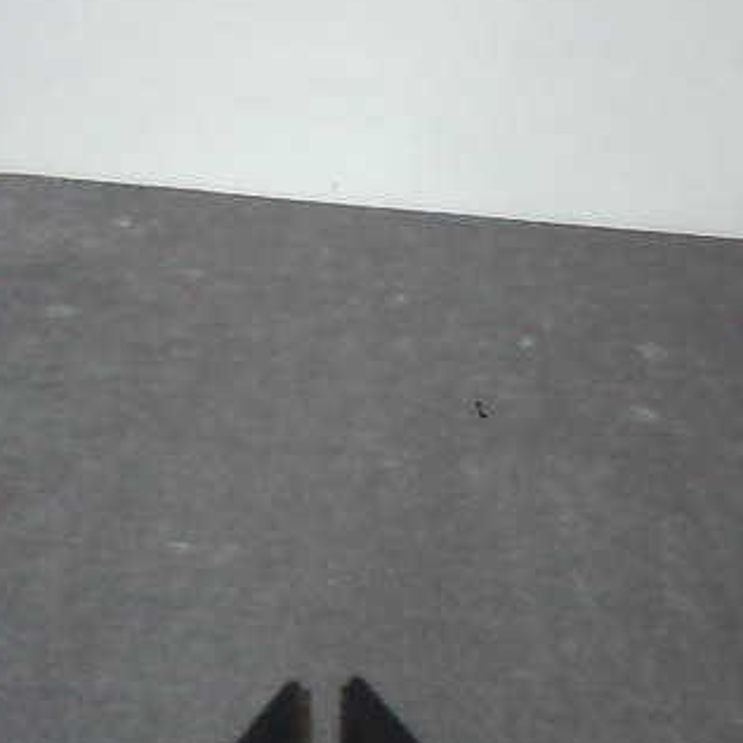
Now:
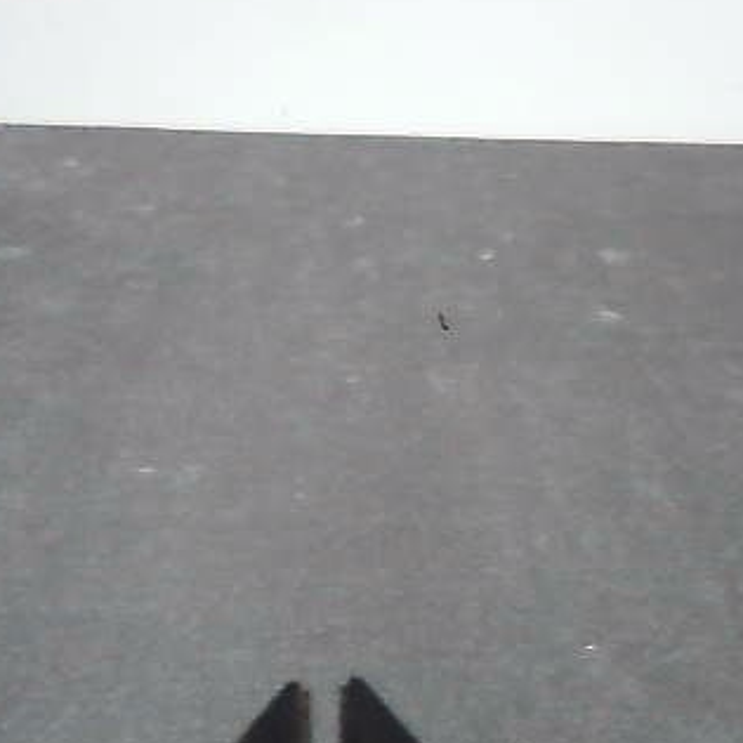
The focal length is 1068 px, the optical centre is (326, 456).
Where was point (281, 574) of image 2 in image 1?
[310, 664]
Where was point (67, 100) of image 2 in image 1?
[124, 160]
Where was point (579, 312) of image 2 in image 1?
[615, 408]
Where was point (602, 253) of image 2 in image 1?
[641, 348]
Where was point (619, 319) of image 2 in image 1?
[656, 419]
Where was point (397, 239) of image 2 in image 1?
[439, 320]
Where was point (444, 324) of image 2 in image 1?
[481, 412]
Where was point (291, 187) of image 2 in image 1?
[337, 260]
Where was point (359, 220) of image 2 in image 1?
[402, 298]
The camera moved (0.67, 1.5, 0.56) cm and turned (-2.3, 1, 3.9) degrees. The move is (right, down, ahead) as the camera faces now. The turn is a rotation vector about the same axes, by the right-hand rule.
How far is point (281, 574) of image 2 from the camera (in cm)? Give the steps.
Same point in image 1: (310, 664)
Lens distortion: small
Without the rotation = (310, 664) rotated by (2.3, -1, -3.9) degrees = (304, 621)
Parallax in y = 621 - 574 = 47 px
Pixels from centre = 621 - 456 = 165 px
Depth = (focal length * move down - pixels from centre * move ahead) / parallax = (1068 * 1.5 - 165 * 0.56) / 47 = (1602 - 92.4) / 47 = 1509.6 / 47 = 32.1 cm
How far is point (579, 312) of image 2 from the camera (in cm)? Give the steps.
Same point in image 1: (615, 408)
Lens distortion: small
Without the rotation = (615, 408) rotated by (2.3, -1, -3.9) degrees = (591, 346)
Parallax in y = 346 - 312 = 34 px
Pixels from centre = 346 - 456 = -110 px
Depth = (focal length * move down - pixels from centre * move ahead) / parallax = (1068 * 1.5 - (-110) * 0.56) / 34 = (1602 - (-61.6)) / 34 = 1663.6 / 34 = 48.9 cm
